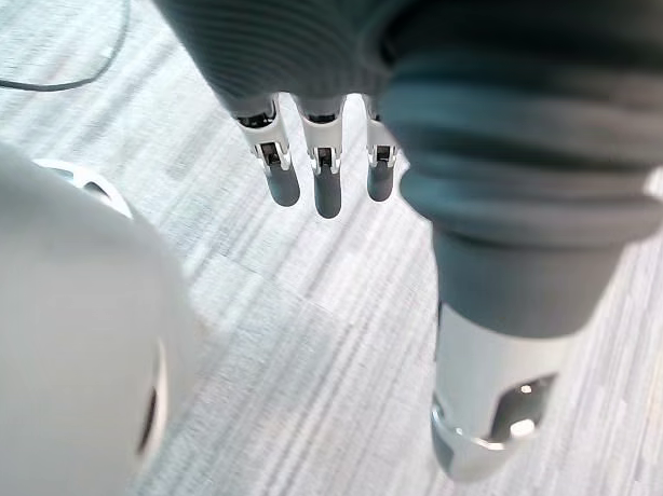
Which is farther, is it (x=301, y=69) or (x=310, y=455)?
(x=310, y=455)

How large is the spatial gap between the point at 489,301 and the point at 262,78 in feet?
0.203

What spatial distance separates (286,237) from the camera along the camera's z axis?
1.871ft

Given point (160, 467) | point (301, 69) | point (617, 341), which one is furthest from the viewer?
point (617, 341)

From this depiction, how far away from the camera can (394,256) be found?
0.645 metres

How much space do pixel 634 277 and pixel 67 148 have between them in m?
1.397

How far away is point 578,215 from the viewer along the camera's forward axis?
0.133 ft

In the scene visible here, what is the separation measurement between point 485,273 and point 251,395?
53.4 cm

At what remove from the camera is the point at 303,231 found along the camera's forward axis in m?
0.584

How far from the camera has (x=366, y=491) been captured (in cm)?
55.4

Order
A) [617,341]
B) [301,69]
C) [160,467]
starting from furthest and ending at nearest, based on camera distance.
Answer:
[617,341], [160,467], [301,69]

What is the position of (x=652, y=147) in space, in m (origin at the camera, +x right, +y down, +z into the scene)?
(0.040, -0.013, 0.040)

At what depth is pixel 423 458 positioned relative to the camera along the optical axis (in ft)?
1.982

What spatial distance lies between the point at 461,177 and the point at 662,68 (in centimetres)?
2.4

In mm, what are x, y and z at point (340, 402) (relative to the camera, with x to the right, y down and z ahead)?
(16, 270, 560)

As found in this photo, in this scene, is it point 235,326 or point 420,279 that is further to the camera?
point 420,279

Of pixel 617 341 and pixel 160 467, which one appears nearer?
pixel 160 467

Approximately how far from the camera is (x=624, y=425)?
2.841 ft

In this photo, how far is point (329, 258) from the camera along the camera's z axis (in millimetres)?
593

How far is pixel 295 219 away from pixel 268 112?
48.7cm

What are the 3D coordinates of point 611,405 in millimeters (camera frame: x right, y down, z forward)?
(766, 432, 851)

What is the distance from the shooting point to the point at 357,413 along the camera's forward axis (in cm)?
56.8

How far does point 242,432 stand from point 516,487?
62.3 centimetres
